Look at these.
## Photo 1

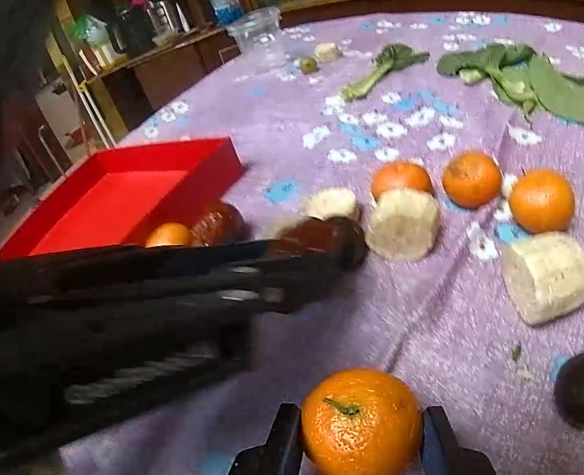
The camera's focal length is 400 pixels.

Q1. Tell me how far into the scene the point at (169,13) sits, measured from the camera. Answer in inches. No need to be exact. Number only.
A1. 65

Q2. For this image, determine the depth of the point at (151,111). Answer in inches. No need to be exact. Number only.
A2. 87

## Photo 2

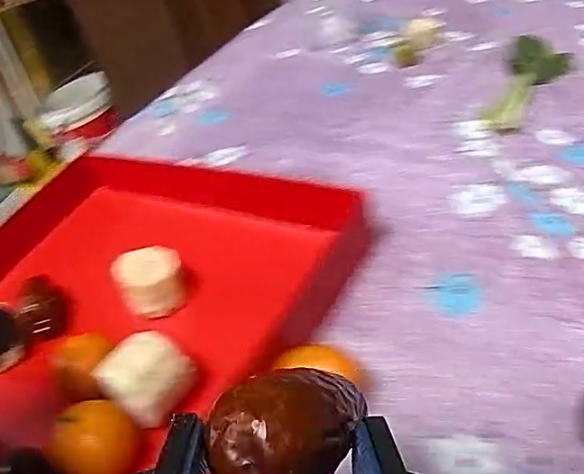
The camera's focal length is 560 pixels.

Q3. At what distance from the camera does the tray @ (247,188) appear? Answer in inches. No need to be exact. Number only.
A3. 13

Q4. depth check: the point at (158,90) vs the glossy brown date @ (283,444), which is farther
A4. point at (158,90)

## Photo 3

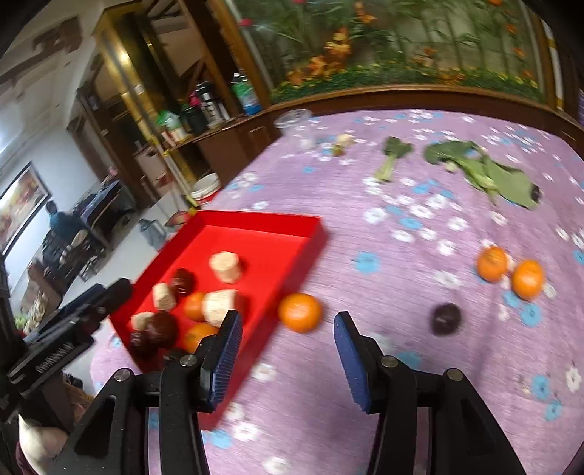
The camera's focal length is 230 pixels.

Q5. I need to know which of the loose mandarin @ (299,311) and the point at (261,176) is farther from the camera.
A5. point at (261,176)

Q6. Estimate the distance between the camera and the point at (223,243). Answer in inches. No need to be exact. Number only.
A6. 13

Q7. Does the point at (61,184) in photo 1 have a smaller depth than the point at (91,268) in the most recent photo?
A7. yep

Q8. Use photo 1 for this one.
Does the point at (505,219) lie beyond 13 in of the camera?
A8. nope

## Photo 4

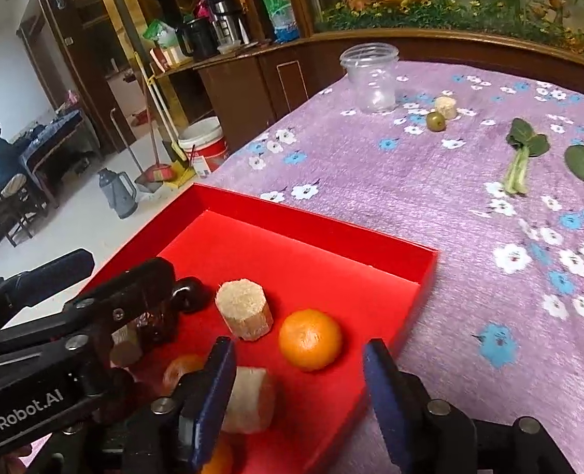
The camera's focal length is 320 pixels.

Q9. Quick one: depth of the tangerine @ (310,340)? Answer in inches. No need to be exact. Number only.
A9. 6

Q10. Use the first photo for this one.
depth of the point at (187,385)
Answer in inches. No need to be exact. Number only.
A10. 3

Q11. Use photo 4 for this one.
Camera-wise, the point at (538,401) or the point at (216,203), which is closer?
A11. point at (538,401)

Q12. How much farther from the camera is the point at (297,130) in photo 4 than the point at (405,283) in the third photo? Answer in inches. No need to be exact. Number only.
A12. 8

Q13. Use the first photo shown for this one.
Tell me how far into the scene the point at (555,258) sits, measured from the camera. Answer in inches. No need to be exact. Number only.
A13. 5

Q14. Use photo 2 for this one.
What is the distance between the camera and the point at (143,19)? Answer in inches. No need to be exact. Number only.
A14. 60

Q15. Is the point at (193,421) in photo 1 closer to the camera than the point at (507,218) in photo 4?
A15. yep

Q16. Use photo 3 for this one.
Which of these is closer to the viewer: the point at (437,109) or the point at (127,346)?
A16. point at (127,346)

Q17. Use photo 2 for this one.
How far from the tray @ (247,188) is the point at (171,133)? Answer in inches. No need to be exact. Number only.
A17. 6

